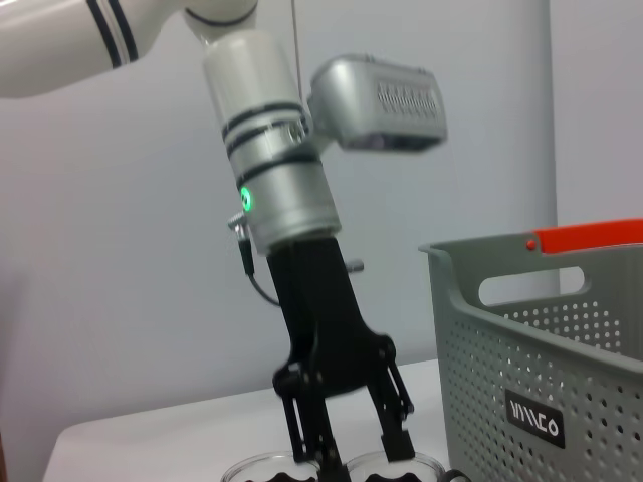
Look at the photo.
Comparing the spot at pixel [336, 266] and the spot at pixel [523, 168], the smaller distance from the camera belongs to the spot at pixel [336, 266].
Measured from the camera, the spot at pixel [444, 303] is 47.5 cm away.
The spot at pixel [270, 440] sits 62.9 cm from the camera.
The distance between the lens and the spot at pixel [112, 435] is 67.9 cm.
